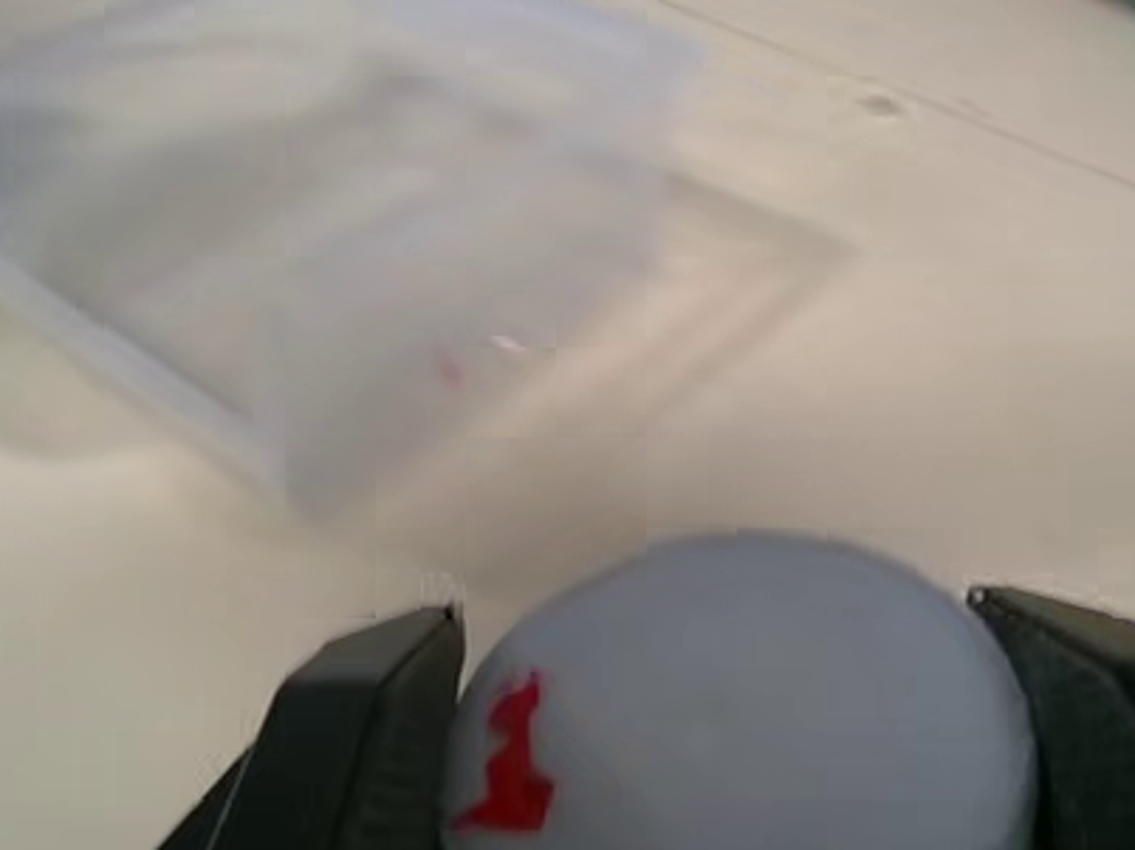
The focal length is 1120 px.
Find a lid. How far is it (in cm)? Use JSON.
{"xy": [741, 786], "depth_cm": 7.9}
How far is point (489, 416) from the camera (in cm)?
22.2
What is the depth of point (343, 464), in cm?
21.1
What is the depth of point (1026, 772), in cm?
8.0
